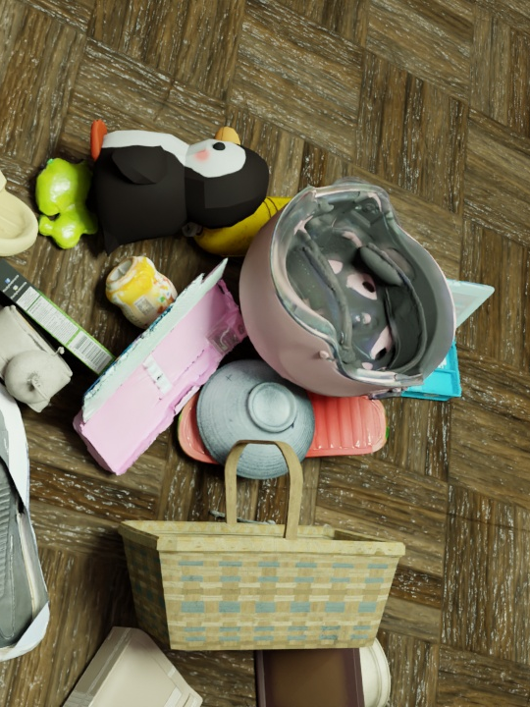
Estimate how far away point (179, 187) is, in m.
0.903
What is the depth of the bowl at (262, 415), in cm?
96.4
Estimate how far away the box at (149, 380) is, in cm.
93.0
